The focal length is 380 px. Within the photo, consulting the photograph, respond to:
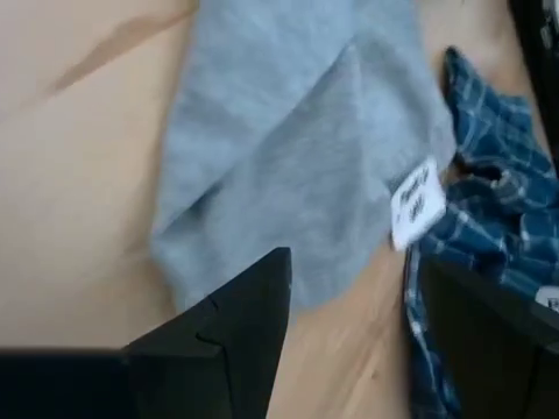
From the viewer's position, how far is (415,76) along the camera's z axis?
0.690ft

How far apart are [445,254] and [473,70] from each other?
0.412ft

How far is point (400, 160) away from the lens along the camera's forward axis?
7.90 inches

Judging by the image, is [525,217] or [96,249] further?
[525,217]

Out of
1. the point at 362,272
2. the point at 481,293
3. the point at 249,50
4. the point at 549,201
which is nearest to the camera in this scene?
the point at 481,293

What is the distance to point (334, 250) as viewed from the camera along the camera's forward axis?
0.168m

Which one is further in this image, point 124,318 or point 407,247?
point 407,247

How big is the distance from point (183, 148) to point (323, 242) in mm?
72

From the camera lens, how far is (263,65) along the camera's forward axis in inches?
5.74

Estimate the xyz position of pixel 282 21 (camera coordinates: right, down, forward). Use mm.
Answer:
(1, -75, 151)

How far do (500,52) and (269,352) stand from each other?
1.095 feet

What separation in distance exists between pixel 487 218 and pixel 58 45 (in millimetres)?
224

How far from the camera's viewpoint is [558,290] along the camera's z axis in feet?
0.590

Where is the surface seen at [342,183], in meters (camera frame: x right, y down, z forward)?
(0.029, -0.012, 0.173)

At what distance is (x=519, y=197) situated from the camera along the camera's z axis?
0.216m

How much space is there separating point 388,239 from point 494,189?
0.081 meters

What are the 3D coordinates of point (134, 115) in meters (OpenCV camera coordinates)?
(-0.042, -0.028, 0.116)

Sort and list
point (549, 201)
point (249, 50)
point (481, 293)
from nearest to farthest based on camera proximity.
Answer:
1. point (481, 293)
2. point (249, 50)
3. point (549, 201)

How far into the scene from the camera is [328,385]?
0.539 ft

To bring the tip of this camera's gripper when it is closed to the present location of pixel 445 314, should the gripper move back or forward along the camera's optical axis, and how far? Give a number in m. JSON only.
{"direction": "back", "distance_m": 0.026}

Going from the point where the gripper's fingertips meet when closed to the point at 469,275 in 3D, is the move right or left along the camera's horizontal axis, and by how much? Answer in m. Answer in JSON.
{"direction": "right", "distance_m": 0.021}

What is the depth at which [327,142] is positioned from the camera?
6.56 inches

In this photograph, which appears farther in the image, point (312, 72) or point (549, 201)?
point (549, 201)

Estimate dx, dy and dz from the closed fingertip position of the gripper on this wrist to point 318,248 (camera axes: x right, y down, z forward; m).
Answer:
(-0.004, -0.002, 0.054)

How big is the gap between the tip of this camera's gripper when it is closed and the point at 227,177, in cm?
5.6

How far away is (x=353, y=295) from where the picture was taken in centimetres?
17.6

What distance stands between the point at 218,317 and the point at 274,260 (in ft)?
0.096
